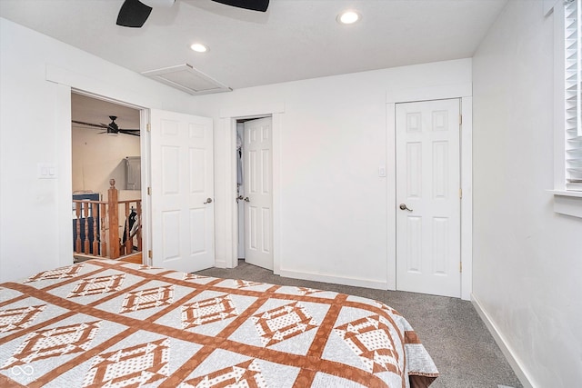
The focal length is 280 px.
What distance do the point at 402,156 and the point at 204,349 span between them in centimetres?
260

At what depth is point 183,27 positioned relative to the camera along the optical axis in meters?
2.12

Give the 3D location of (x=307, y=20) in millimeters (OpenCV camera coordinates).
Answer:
(122, -1264, 2018)

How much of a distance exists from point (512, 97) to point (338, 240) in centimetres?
196

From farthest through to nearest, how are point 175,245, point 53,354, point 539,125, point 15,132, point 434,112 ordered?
point 175,245
point 434,112
point 15,132
point 539,125
point 53,354

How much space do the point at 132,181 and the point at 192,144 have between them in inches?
156

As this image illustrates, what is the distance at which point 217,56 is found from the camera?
2605 millimetres

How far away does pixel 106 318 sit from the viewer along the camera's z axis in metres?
1.04

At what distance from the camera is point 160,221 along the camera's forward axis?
10.4ft

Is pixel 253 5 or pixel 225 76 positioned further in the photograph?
pixel 225 76

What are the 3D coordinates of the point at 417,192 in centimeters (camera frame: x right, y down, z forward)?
(129, -2, 282)

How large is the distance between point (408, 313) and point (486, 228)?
955mm

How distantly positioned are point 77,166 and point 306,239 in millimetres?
5389

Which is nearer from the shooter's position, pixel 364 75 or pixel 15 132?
pixel 15 132

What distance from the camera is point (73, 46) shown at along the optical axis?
7.84ft

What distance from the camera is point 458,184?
268 cm

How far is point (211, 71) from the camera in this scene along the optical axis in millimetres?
2943

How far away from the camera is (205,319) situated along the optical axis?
1.02 metres

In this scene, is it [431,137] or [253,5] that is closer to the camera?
[253,5]

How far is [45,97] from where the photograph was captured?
7.26ft

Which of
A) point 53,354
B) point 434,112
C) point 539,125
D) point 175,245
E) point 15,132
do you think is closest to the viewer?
point 53,354

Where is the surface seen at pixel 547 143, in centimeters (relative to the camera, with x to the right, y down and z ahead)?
(124, -25, 134)

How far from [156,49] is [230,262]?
2.52 meters
